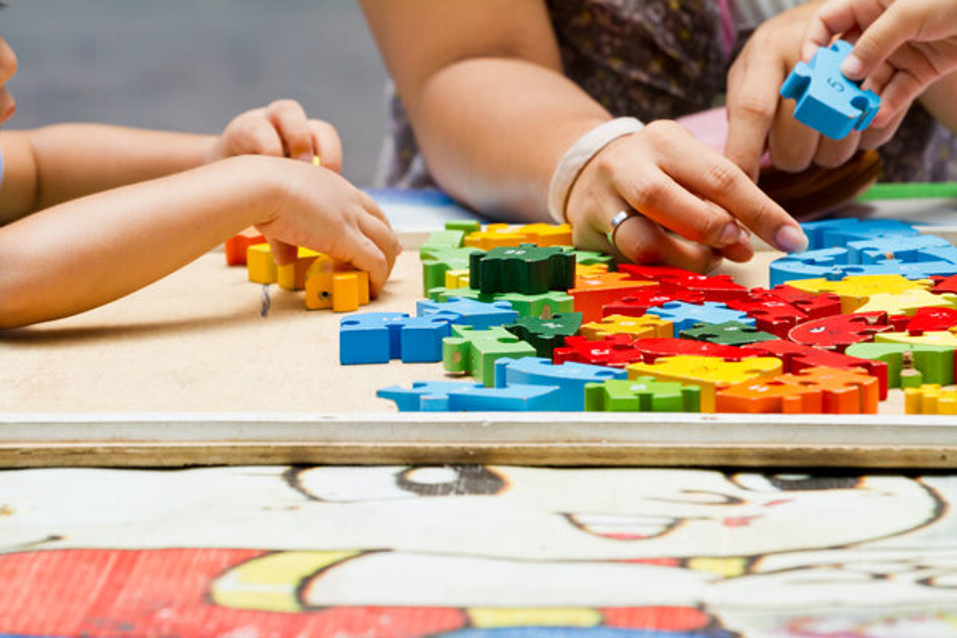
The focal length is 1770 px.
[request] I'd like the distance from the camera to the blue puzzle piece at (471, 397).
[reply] Approximately 56.6 cm.
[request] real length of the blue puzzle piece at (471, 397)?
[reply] Approximately 5.8 cm.
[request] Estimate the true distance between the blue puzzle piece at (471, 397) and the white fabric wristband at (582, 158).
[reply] Approximately 27.4 cm.
